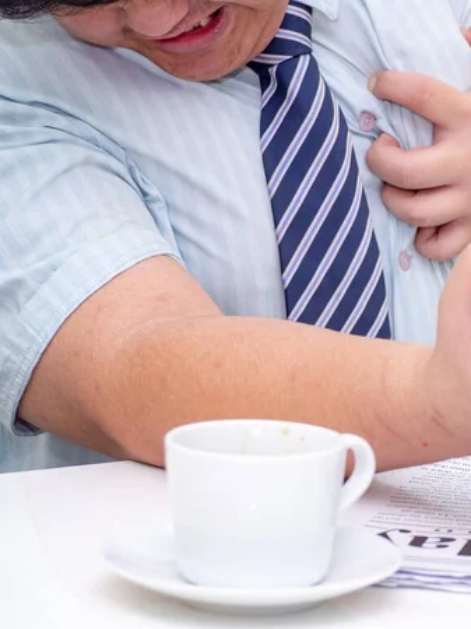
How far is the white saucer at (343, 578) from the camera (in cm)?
112.7
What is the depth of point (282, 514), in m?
1.10
